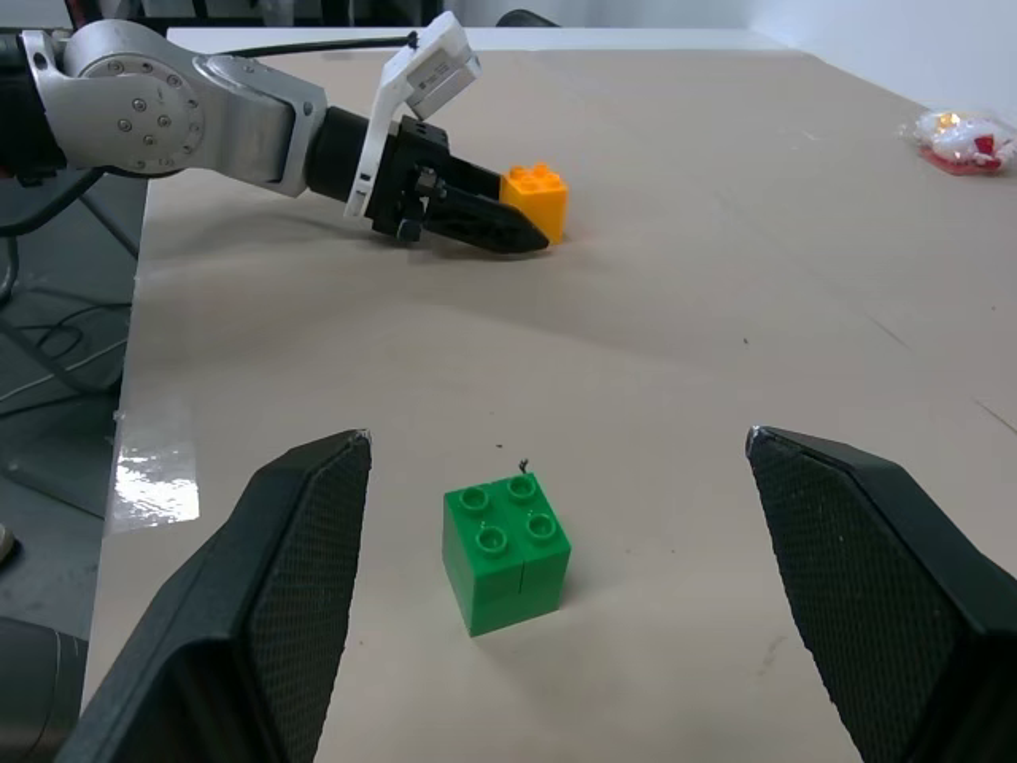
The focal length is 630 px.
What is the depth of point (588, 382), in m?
0.294
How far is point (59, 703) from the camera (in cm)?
37.8
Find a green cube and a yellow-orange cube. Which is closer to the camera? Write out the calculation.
Green cube: pixel (504, 557), depth ≈ 18.5 cm
Yellow-orange cube: pixel (537, 199), depth ≈ 35.8 cm
Depths: 18.5 < 35.8
Answer: green cube
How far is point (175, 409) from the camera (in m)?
0.265
